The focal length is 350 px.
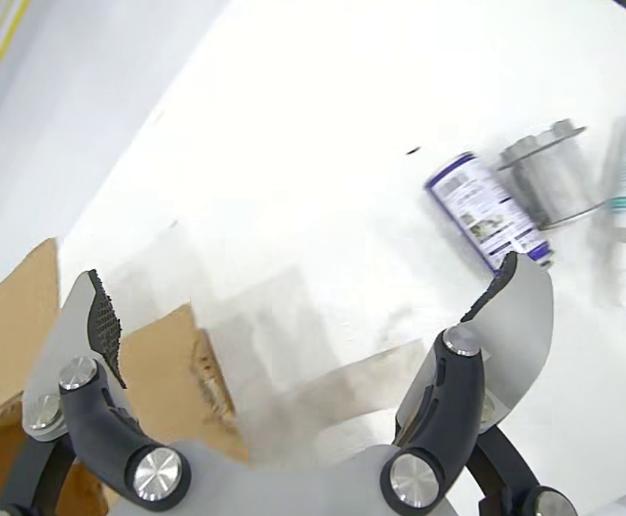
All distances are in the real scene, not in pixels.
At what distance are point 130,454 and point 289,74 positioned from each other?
38.7 centimetres

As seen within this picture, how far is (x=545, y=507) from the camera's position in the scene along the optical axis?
72mm

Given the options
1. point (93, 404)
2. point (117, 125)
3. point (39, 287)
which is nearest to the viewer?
point (93, 404)

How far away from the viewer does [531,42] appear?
0.274 m

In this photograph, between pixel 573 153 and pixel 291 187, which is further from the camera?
pixel 291 187

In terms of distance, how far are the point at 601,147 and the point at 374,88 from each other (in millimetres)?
194

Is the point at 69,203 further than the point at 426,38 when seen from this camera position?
Yes

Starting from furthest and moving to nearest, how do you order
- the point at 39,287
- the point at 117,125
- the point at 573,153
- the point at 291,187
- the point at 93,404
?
the point at 117,125, the point at 291,187, the point at 39,287, the point at 573,153, the point at 93,404

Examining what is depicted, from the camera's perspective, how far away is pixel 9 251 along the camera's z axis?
1920mm

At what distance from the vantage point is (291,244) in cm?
37.5

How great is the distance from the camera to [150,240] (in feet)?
1.518

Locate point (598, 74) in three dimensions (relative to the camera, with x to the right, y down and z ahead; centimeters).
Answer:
(21.7, -13.8, 25.4)

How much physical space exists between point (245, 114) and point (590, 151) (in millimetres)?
333

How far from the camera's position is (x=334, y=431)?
350mm

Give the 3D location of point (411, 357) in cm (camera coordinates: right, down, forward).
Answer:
(8.4, 9.0, 32.0)

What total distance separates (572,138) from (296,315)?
0.915 feet

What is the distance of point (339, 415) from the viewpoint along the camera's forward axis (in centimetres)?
34.8

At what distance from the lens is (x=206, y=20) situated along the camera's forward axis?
4.271 ft

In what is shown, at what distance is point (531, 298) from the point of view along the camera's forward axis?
94 mm

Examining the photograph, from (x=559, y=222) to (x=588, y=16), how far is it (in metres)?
0.170

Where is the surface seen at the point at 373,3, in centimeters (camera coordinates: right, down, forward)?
(5.7, -25.0, 33.1)

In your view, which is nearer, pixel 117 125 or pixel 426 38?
pixel 426 38

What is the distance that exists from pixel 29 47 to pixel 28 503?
2754 mm
